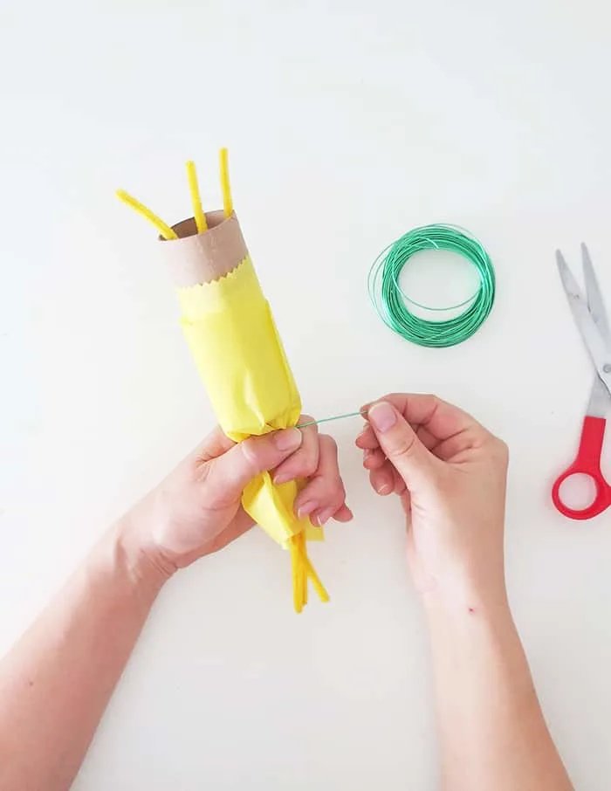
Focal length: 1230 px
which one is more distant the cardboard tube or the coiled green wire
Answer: the coiled green wire
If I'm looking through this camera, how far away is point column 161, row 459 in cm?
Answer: 77.8 centimetres
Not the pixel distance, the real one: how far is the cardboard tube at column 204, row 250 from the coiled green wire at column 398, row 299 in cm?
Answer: 19.7 centimetres
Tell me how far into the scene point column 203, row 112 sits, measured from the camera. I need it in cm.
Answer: 79.3 centimetres
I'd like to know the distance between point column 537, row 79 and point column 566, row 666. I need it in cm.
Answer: 37.2 centimetres
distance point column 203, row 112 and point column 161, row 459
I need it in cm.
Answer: 22.5 centimetres
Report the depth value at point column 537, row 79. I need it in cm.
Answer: 79.0 centimetres
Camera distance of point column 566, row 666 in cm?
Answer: 76.0 centimetres
